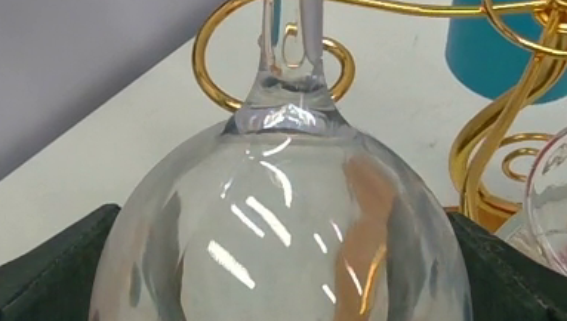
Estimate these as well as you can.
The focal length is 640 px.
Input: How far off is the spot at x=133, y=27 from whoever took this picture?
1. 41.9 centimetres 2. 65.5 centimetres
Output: 2.
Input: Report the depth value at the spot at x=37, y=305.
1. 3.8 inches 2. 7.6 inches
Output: 1.
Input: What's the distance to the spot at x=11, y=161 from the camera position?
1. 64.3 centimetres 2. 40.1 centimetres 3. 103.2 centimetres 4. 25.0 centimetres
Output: 1.
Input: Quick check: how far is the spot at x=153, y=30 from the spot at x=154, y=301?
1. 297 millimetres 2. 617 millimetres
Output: 2.
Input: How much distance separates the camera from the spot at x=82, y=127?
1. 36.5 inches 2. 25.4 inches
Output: 2.
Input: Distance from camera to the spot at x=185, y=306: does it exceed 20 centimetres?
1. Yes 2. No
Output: 2.
